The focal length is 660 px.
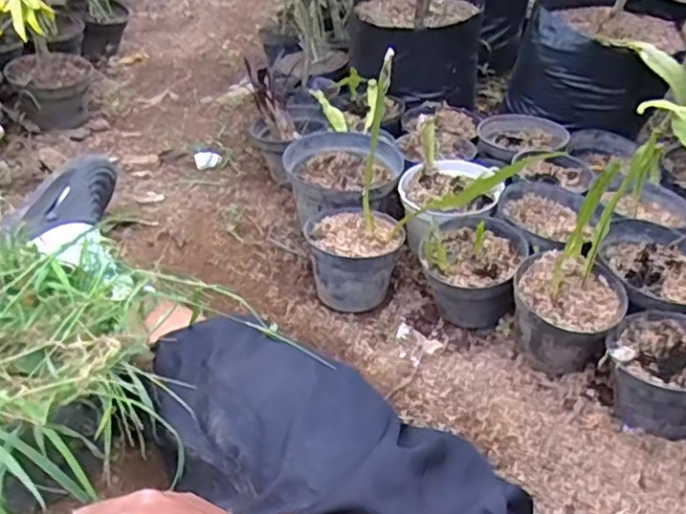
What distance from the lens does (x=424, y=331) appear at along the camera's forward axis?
0.881 m

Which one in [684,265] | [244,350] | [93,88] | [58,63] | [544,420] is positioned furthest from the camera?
[93,88]

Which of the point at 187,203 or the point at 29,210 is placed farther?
the point at 187,203

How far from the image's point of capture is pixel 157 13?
2.211 metres

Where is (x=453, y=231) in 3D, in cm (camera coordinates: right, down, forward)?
(15.2, -3.5, 90.3)

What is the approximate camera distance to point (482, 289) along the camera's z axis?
80.0 cm

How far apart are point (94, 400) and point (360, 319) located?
40.9 cm

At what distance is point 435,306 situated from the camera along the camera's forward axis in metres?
0.904

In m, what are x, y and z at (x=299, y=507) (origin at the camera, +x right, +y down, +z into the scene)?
(-0.033, 0.193, 0.505)

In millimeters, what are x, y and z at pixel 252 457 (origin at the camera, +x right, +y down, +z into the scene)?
(-78, 171, 563)

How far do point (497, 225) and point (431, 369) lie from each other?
0.721 ft

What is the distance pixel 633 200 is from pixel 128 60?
4.584 feet

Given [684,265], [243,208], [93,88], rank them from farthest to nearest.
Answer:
[93,88] > [243,208] > [684,265]

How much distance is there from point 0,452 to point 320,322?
46.6 centimetres

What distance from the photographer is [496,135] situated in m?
1.236

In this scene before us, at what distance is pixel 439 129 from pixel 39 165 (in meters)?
0.774

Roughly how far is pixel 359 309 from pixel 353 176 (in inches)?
9.04

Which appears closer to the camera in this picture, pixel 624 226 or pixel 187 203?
pixel 624 226

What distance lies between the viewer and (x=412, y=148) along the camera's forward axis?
1142mm

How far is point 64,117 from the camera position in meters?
1.425

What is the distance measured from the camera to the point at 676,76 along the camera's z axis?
111.2cm

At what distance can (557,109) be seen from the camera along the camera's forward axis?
47.48 inches

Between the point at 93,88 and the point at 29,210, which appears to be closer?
the point at 29,210
